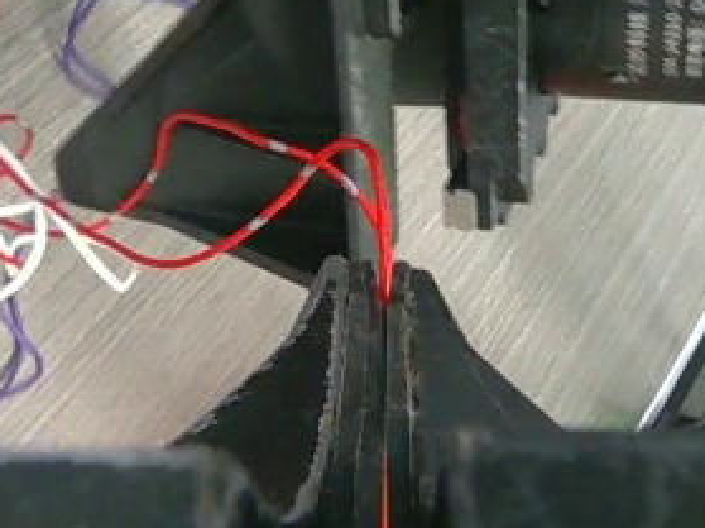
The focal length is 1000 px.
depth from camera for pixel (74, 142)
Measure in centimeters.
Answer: The depth is 21.0 cm.
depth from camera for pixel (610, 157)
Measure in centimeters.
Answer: The depth is 50.5 cm.
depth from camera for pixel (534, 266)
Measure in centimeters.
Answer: The depth is 47.5 cm.
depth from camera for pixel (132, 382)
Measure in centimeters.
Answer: The depth is 34.2 cm.
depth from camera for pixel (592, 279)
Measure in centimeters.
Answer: The depth is 50.7 cm.
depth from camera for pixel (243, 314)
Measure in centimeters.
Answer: The depth is 36.9 cm.
